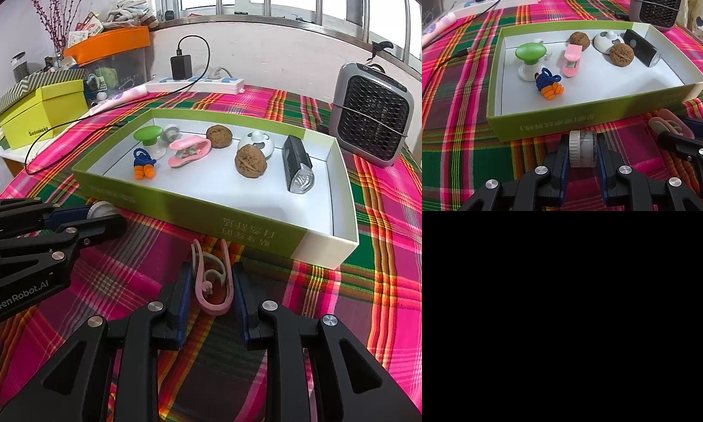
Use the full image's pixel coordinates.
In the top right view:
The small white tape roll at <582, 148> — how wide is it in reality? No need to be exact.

About 0.02 m.

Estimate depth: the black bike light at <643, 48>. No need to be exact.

About 0.21 m.

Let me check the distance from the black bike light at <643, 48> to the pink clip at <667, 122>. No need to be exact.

About 0.12 m.

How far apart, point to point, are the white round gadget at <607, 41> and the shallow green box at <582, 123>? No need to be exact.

About 0.13 m.

